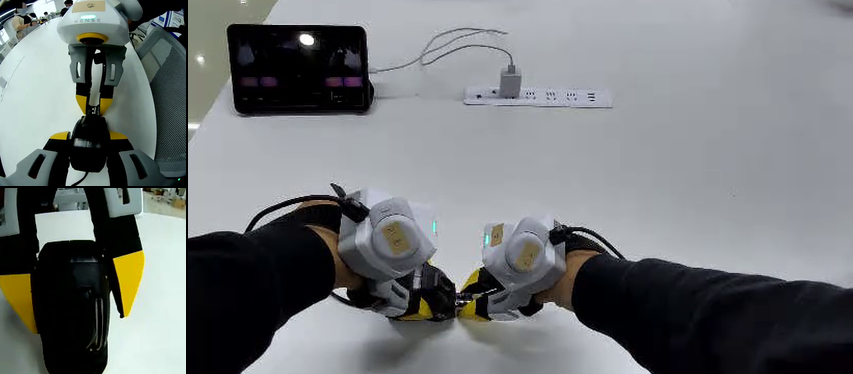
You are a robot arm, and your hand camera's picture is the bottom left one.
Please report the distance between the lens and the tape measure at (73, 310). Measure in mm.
89 millimeters

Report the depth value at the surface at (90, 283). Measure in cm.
9.1 centimeters

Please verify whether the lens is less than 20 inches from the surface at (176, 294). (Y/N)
Y

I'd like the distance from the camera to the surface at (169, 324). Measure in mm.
172 millimeters

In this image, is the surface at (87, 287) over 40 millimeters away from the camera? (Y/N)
Y

